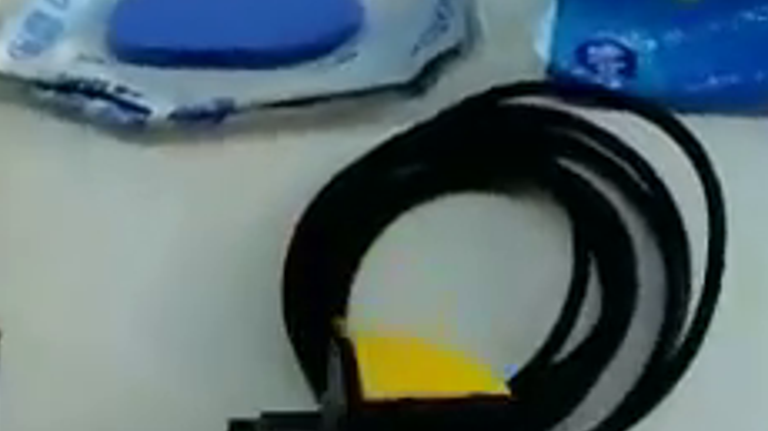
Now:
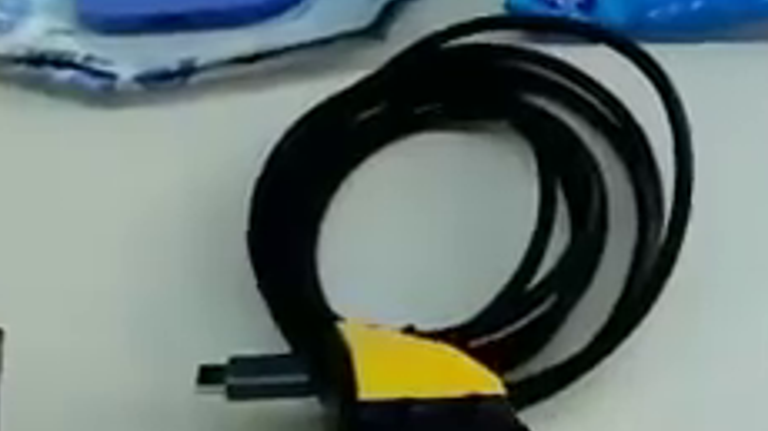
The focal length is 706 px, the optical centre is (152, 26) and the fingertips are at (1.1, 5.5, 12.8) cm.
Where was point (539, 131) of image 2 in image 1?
[575, 199]
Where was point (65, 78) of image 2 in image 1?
[96, 108]
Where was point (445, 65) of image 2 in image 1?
[487, 126]
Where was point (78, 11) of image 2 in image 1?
[110, 39]
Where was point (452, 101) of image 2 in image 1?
[491, 163]
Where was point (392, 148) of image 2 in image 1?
[428, 206]
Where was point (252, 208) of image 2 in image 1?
[286, 262]
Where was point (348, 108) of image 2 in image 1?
[387, 164]
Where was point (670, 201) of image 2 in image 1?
[702, 276]
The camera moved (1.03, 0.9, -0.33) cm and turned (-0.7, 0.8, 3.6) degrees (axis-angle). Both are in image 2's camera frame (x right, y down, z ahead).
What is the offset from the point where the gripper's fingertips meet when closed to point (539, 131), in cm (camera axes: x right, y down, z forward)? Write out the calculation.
Match in image 1: (575, 199)
Lens distortion: too large to triangulate
Depth ≈ 15.9 cm
Right of the camera ≈ 9.8 cm
Down from the camera ≈ 2.7 cm
From the fingertips = (right, down, depth) - fingertips = (9.8, 2.7, 15.9) - (1.1, 5.5, 12.8) = (8.7, -2.8, 3.1) cm
Between the fingers? no
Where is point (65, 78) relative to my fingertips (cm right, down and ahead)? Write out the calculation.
Match in image 1: (96, 108)
Lens distortion: small
Without the rotation = (96, 108) rotated by (0.7, -0.8, -3.6) degrees = (91, 103)
Parallax in x = 91 - 65 = 26 px
Pixels from centre = 91 - 152 = -61 px
Depth = (focal length * move right - pixels from centre * move ahead) / parallax = (706 * 1.03 - (-61) * (-0.33)) / 26 = (727.18 - 20.13) / 26 = 707.05 / 26 = 27.2 cm
Right of the camera = (x - centre x) * depth / focal length = (65 - 152) * 27.2 / 706 = -3.4 cm
Down from the camera = (y - centre y) * depth / focal length = (78 - 26) * 27.2 / 706 = 2.0 cm
From the fingertips = (right, down, depth) - fingertips = (-3.4, 2.0, 27.2) - (1.1, 5.5, 12.8) = (-4.5, -3.5, 14.4) cm
Between the fingers? no
